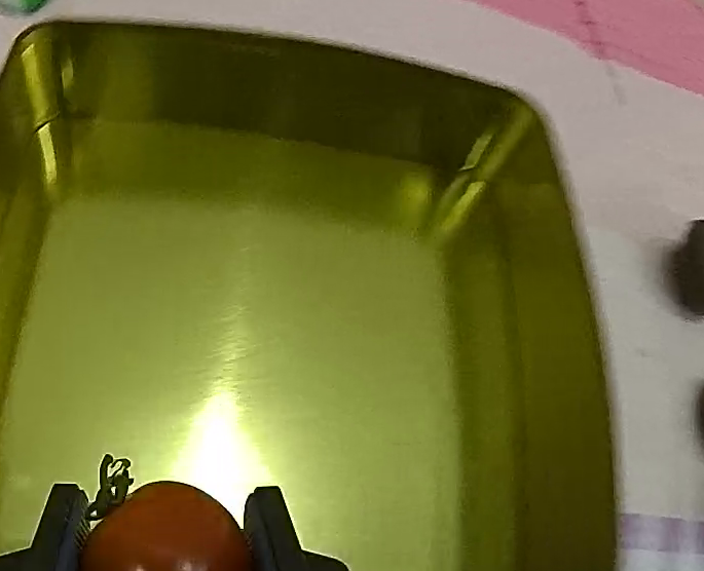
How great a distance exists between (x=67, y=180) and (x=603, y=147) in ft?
0.777

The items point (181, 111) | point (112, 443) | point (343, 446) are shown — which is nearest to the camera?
point (112, 443)

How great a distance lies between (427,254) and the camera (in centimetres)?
22.0

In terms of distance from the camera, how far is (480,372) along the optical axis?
205 mm

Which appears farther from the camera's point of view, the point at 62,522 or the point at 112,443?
the point at 112,443

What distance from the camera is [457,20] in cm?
30.0

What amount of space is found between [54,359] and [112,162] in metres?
0.073

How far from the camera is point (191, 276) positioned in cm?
19.0

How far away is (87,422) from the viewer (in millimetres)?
161

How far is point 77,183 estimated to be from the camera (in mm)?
193

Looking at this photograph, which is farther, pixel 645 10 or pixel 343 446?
pixel 645 10

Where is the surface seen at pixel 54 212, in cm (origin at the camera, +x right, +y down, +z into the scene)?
(-9.3, -2.5, 18.6)

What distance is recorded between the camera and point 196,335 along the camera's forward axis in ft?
0.597

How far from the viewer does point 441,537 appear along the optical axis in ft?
0.579

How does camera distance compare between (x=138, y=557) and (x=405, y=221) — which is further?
(x=405, y=221)

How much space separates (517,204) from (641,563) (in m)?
0.131

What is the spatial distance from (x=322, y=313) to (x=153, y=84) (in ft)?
0.307

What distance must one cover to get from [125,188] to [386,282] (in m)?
0.091

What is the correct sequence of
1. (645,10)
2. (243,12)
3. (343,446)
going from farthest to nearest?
1. (645,10)
2. (243,12)
3. (343,446)

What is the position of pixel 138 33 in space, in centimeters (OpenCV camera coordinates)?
(-6.2, -8.0, 17.8)

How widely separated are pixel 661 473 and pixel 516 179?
0.119 metres

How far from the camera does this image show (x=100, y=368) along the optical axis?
0.169 metres

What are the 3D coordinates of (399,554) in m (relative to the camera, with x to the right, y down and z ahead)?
(0.017, 0.075, 0.171)
